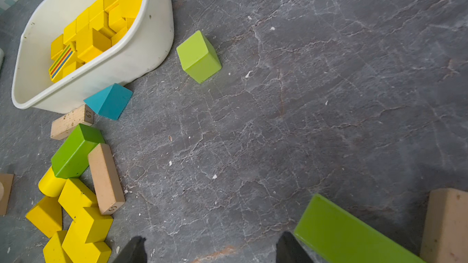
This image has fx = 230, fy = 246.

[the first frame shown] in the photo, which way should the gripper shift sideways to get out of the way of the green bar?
right
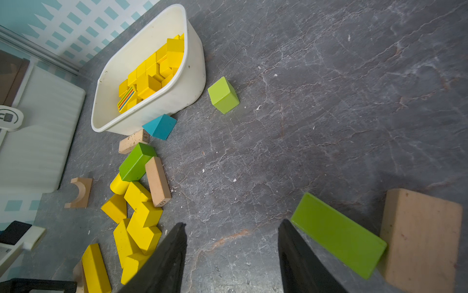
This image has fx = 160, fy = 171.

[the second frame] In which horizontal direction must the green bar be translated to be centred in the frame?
right
